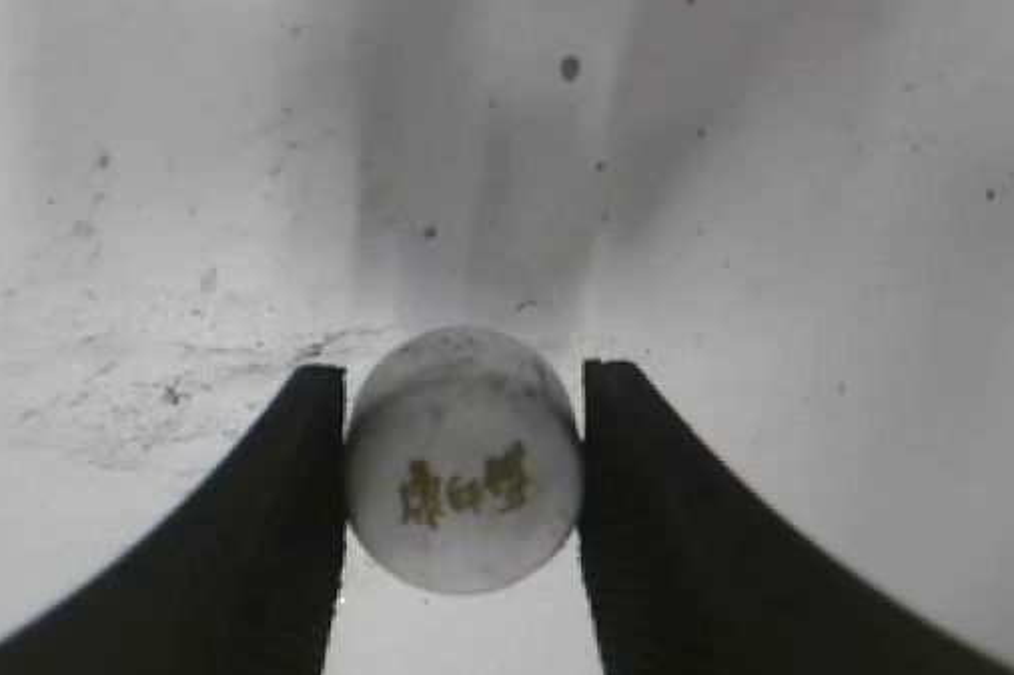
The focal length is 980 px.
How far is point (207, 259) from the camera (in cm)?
14.1
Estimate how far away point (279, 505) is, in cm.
8.6
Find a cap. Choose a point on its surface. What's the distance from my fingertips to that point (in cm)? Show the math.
Where the fingertips would meet: at (468, 436), depth ≈ 12.1 cm
Cap: at (463, 459), depth ≈ 11.0 cm
Ahead = object depth − fingertip depth = 11.0 − 12.1 = -1.1 cm
Right of the fingertips ≈ 0.0 cm
Down from the fingertips ≈ 0.0 cm
Distance = √(ahead² + right² + down²) = √((-1.1)² + 0.0² + 0.0²) = 1.1 cm
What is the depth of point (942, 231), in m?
0.136
